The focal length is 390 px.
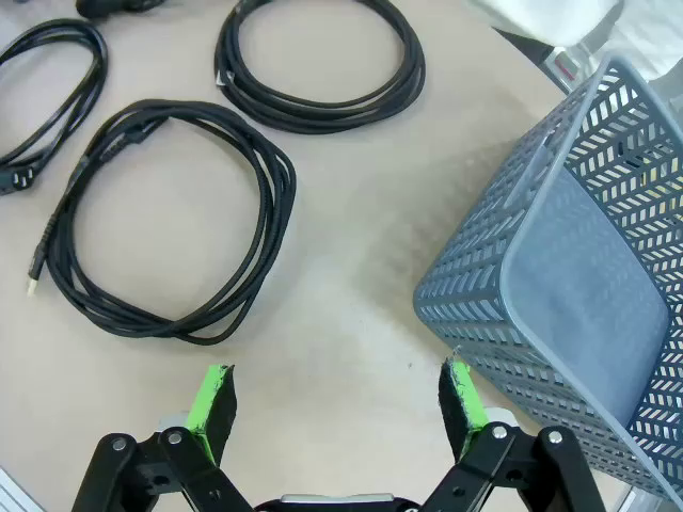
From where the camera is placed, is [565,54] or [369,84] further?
[565,54]

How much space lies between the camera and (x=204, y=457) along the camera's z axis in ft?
0.272

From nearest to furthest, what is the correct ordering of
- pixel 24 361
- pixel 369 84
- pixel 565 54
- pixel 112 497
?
pixel 112 497, pixel 24 361, pixel 369 84, pixel 565 54

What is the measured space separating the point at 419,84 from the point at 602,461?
33.4 cm

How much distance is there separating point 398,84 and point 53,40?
310 mm

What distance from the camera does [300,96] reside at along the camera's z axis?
27.1 centimetres

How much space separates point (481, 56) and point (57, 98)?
37.9cm

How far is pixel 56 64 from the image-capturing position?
0.775 feet

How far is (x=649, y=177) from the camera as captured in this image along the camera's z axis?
243mm

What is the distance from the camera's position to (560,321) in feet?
0.933

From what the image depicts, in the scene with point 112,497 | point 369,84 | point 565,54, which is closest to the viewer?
point 112,497

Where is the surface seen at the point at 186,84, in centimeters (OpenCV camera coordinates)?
(-11.7, -13.5, 25.6)

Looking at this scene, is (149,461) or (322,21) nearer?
(149,461)

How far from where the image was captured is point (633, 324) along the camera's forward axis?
0.305 m

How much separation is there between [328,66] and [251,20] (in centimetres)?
8.0

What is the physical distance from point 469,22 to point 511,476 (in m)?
0.385

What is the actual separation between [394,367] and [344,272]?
0.074 metres

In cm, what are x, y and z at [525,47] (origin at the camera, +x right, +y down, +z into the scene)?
(19.6, -22.9, 33.2)

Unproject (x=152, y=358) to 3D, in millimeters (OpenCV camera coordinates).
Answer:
(-123, 63, 227)

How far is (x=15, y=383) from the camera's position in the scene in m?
0.201

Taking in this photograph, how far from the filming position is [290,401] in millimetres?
241

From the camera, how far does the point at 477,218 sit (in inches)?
9.49

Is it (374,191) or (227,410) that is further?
(374,191)
